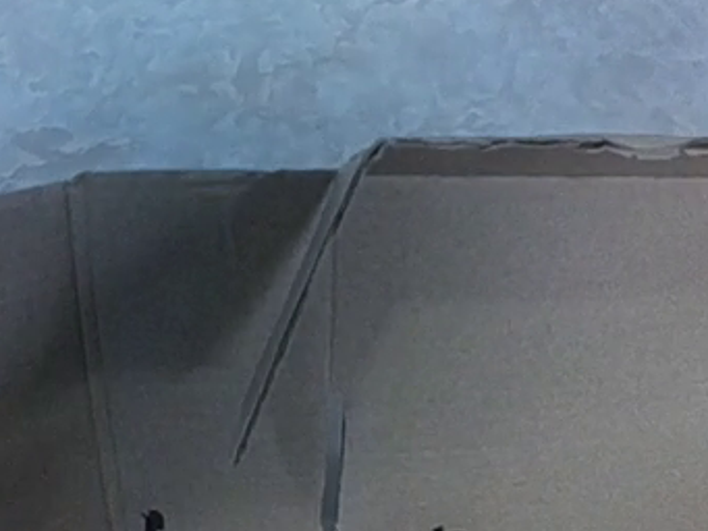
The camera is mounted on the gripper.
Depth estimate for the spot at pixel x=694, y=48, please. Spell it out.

Thirty-six centimetres

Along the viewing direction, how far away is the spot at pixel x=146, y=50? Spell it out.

Thirty-two centimetres

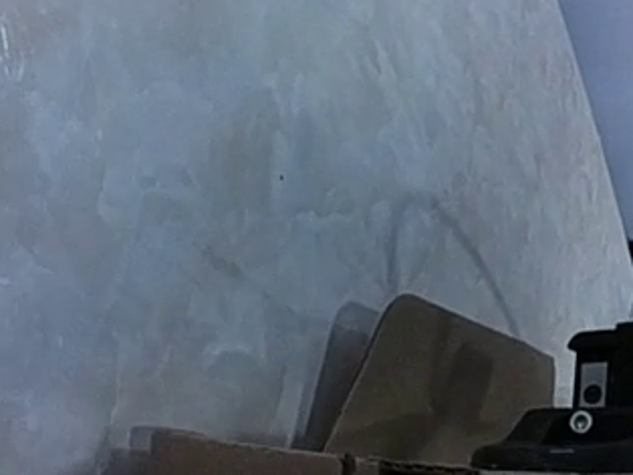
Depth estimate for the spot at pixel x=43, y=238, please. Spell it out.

Fifteen centimetres

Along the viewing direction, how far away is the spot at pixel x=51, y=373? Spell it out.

Fourteen centimetres

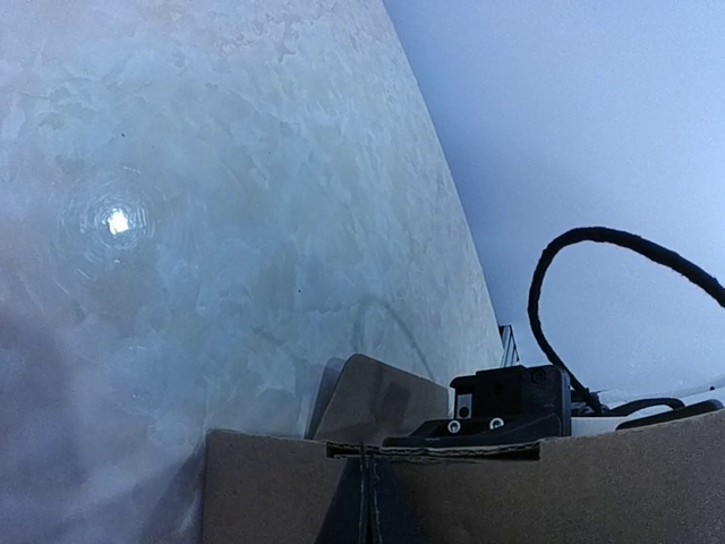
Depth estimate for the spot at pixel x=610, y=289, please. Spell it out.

Fifty-nine centimetres

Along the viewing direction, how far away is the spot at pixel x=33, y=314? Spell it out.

Ten centimetres

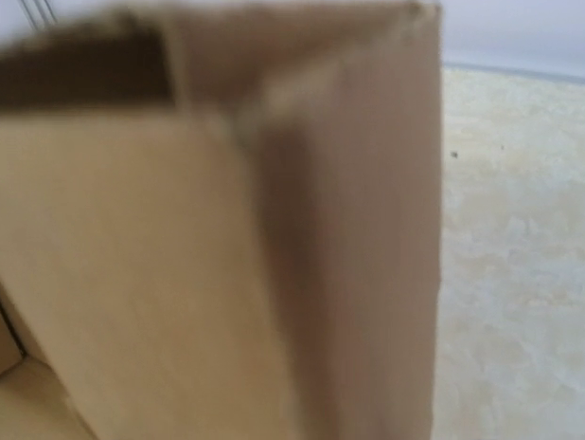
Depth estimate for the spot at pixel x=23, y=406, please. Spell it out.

Twenty-six centimetres

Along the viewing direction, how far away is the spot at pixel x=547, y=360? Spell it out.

Twenty-six centimetres

